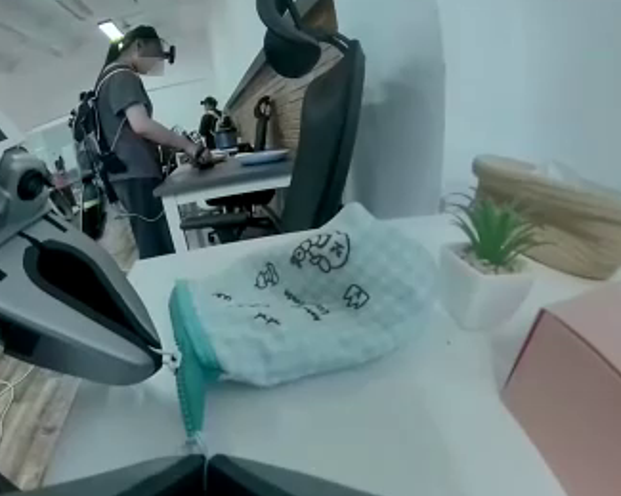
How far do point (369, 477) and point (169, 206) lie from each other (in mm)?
1052

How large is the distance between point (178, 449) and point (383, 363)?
0.128 meters

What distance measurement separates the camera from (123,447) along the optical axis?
0.332 ft

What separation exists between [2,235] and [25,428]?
1297mm

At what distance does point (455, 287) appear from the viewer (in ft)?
0.653

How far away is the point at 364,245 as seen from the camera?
0.204 m

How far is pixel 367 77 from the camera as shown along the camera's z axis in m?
0.696

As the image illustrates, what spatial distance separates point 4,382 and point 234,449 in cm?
168.4

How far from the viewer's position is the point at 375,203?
0.762 meters

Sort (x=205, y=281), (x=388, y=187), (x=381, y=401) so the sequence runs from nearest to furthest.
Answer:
(x=381, y=401)
(x=205, y=281)
(x=388, y=187)

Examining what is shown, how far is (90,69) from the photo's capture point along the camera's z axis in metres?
2.696

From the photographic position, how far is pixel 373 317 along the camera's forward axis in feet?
0.619

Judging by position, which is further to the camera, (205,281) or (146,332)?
(205,281)

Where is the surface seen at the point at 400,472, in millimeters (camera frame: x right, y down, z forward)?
(47, 95, 108)

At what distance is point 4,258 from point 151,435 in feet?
0.386

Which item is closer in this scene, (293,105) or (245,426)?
(245,426)

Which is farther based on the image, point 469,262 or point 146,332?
point 469,262

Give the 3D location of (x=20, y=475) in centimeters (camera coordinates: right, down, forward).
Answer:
(-94.6, 75.5, 44.3)

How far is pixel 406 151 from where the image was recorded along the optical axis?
0.619 meters

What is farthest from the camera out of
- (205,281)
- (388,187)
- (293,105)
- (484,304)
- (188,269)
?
(293,105)

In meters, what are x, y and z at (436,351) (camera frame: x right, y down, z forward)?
(0.084, 0.063, 0.183)

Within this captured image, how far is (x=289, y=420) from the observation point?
0.429ft

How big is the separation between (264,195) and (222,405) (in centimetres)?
142.2
